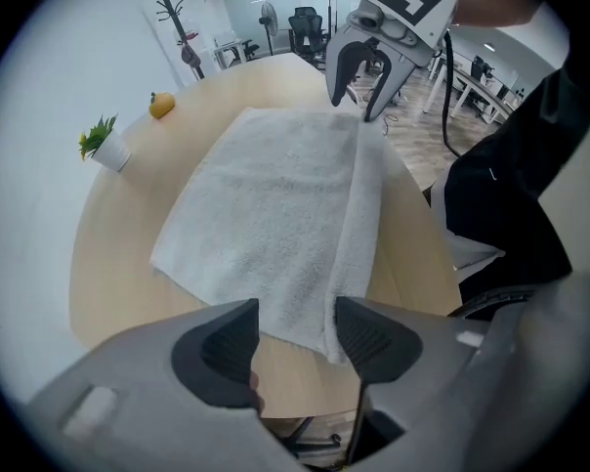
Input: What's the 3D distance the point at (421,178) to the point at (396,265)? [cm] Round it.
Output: ~142cm.
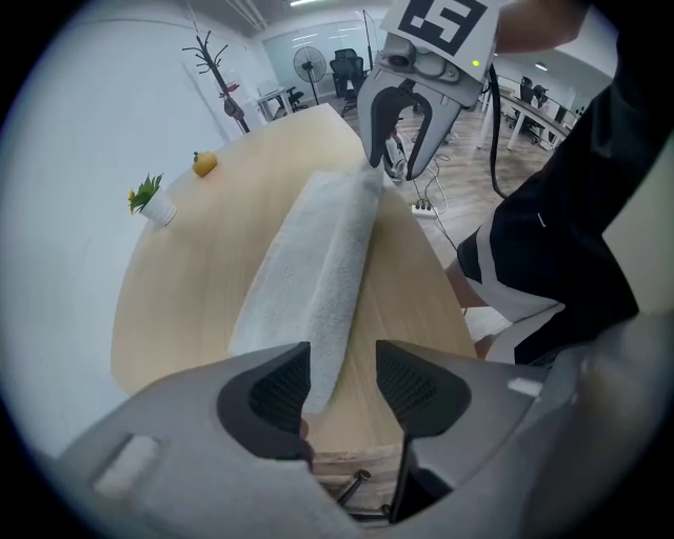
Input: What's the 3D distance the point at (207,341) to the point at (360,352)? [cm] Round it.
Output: ~20cm.
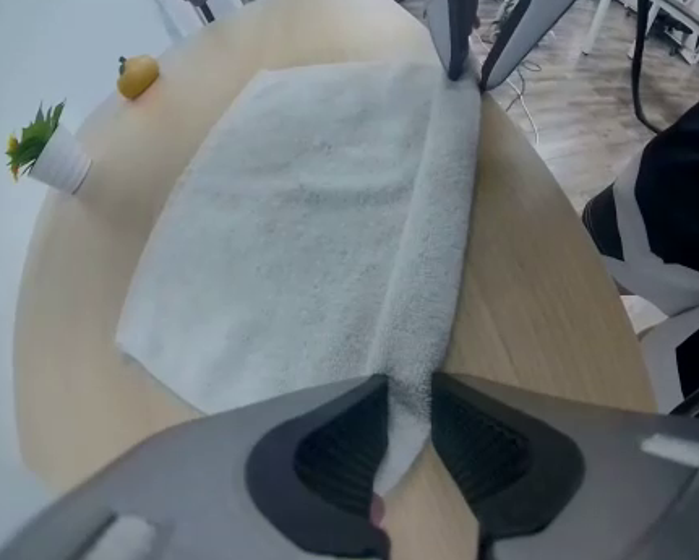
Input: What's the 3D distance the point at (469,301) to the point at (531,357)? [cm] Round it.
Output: ~4cm.
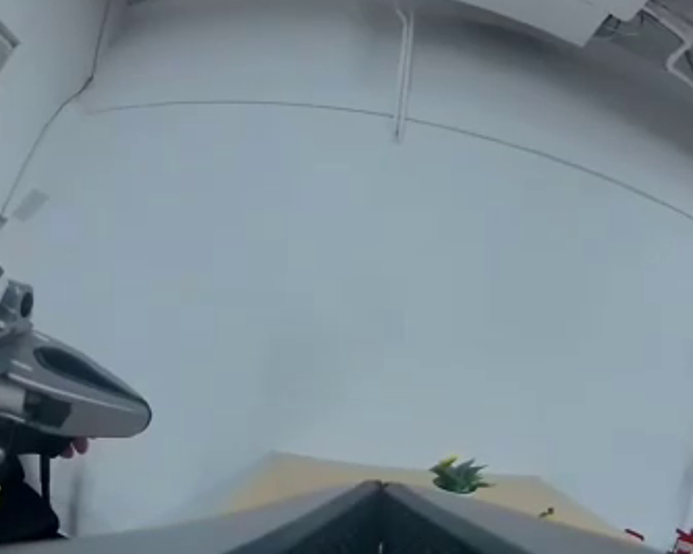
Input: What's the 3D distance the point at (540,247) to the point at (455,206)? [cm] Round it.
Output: ~40cm.
